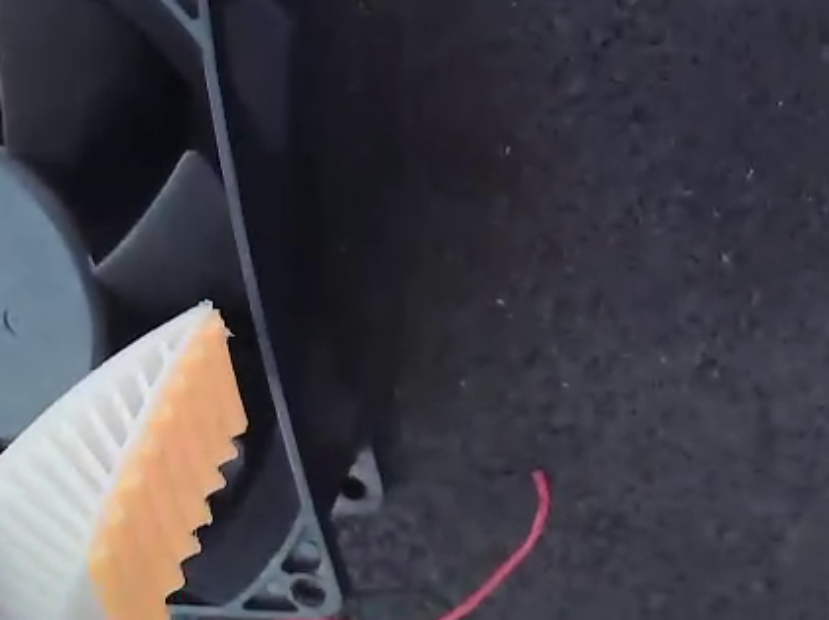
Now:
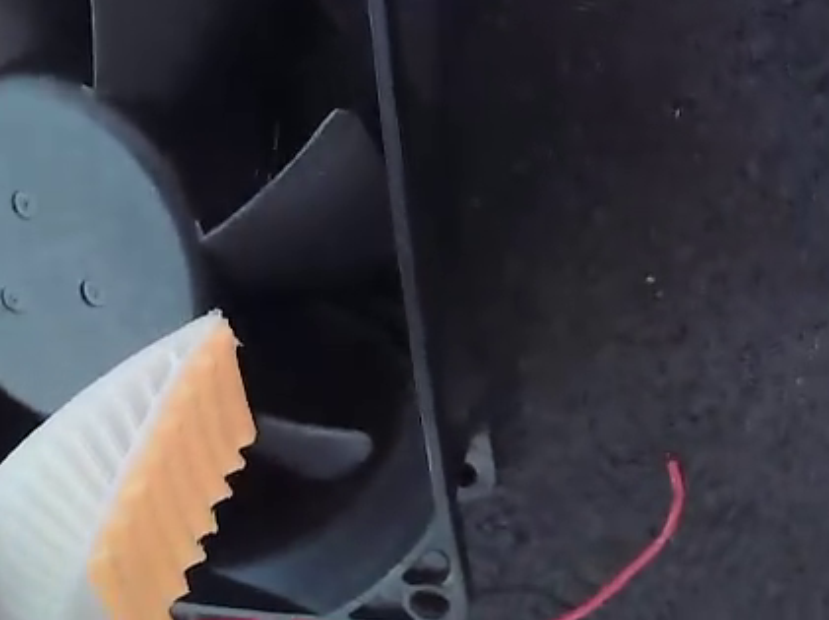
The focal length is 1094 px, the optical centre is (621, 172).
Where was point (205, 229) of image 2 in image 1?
[96, 261]
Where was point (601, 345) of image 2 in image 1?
[463, 368]
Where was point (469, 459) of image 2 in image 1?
[354, 472]
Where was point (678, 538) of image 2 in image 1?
[556, 545]
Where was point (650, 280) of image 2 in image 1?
[500, 307]
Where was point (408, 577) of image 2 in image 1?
[286, 566]
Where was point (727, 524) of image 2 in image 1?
[602, 535]
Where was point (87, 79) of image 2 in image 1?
out of view
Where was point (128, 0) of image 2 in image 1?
[31, 76]
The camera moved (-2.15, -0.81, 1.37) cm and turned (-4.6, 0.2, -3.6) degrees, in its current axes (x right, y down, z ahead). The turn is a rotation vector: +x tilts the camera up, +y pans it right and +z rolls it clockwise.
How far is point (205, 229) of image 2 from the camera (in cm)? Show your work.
Same point in image 1: (96, 261)
Lens distortion: too large to triangulate
Estimated depth ≈ 10.6 cm
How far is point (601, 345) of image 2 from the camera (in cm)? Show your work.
Same point in image 1: (463, 368)
Lens distortion: small
With the camera's turn undone = (463, 368) rotated by (4.6, -0.2, 3.6) degrees = (452, 268)
Parallax in x = 452 - 601 = -149 px
Pixels from centre = 452 - 621 = -169 px
Depth = (focal length × move right - pixels from centre × move ahead) / parallax = (1094 × (-2.15) - (-169) × 1.37) / (-149) = (-2352.1 - (-231.53)) / (-149) = -2120.57 / (-149) = 14.2 cm
